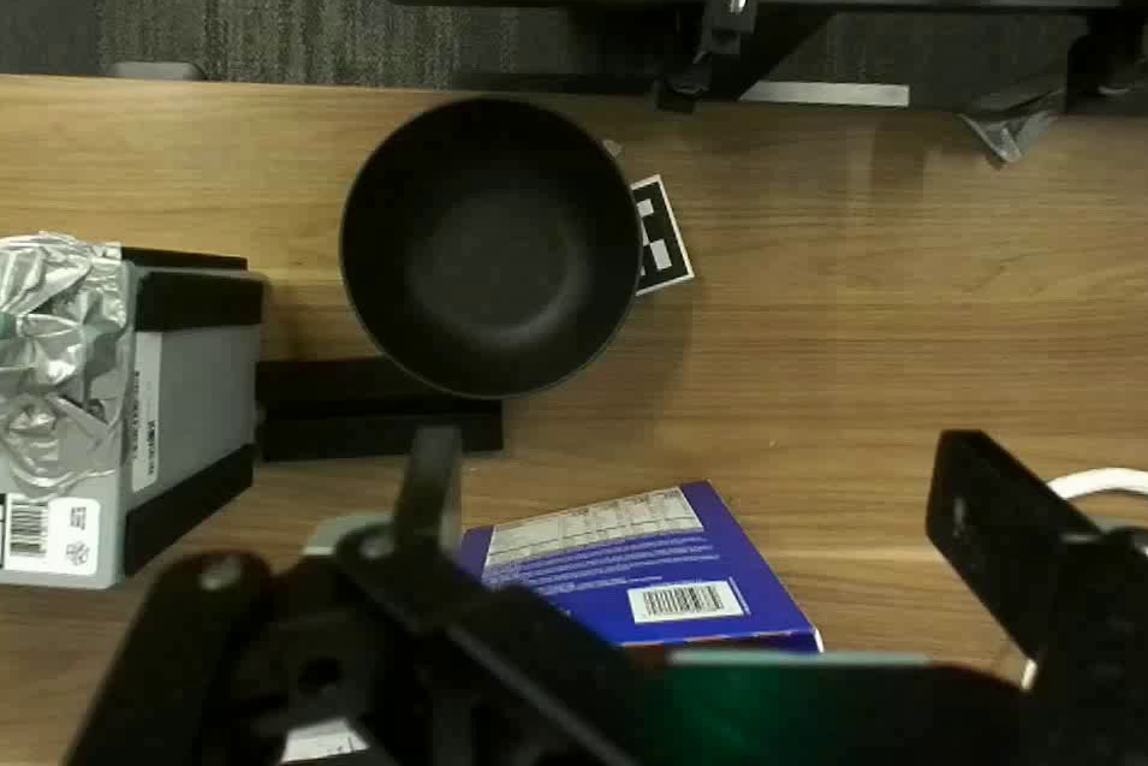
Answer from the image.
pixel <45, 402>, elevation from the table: 21.8 centimeters
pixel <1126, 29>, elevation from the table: 10.0 centimeters
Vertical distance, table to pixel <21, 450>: 21.1 centimeters
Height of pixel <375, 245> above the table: 4.0 centimeters
